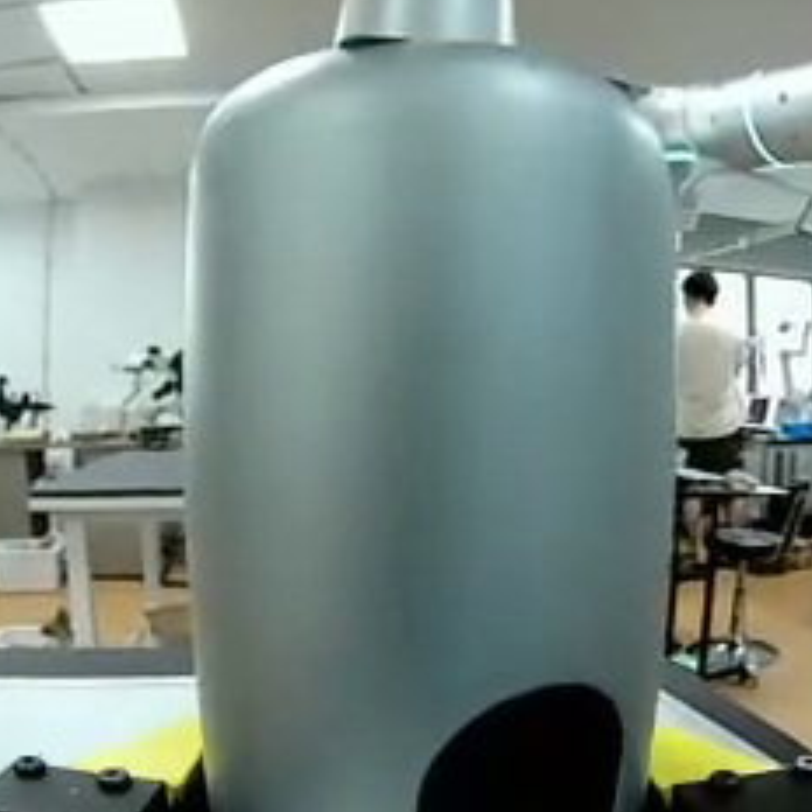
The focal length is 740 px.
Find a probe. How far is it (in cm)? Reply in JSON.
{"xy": [432, 512], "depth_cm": 6.8}
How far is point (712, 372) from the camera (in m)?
3.40
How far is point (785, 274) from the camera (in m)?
4.80
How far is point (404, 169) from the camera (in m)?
0.07
